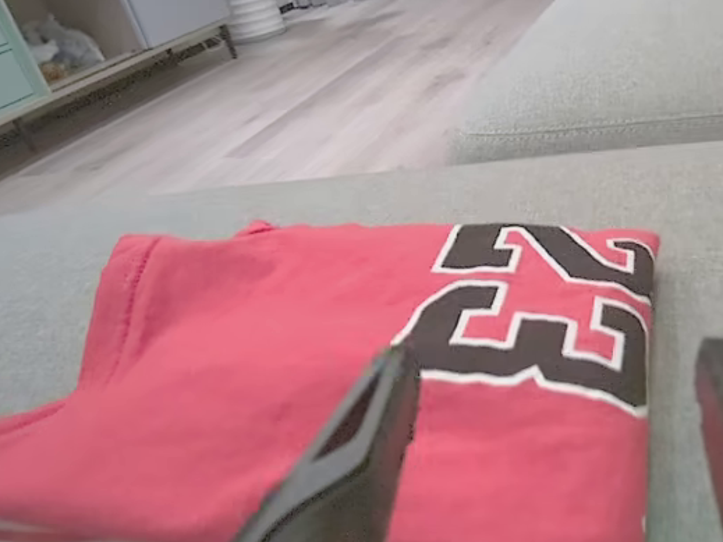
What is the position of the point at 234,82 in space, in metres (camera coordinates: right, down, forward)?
(-0.440, -0.686, 2.754)

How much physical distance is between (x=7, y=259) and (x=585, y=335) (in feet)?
1.371

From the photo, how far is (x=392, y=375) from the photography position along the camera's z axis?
0.100 meters

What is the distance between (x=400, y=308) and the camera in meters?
0.219

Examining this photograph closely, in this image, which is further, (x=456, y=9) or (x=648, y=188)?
(x=456, y=9)

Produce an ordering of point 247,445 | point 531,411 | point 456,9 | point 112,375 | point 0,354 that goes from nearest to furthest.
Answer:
point 531,411
point 247,445
point 112,375
point 0,354
point 456,9

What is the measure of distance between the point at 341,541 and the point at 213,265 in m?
0.213

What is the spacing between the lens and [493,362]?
0.606 ft

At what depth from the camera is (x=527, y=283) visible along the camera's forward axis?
0.209 meters

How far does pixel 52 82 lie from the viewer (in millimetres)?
2590

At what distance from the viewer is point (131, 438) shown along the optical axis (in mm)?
210

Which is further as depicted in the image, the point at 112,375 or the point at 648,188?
the point at 648,188

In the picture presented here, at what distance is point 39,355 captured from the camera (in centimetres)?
35.2

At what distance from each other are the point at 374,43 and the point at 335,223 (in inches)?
99.64

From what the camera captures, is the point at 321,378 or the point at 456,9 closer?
the point at 321,378

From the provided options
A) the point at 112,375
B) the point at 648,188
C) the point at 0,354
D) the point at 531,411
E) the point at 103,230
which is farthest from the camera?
the point at 103,230

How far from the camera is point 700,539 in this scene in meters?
0.153

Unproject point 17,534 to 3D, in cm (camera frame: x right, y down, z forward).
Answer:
(-9.3, 7.4, 21.6)

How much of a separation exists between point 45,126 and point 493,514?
9.769 feet

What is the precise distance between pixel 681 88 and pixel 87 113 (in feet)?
8.787

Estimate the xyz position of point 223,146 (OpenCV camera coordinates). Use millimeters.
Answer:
(-358, -336, 2054)

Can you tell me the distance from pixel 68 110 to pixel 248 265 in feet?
9.691

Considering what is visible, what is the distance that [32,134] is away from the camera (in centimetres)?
276.4
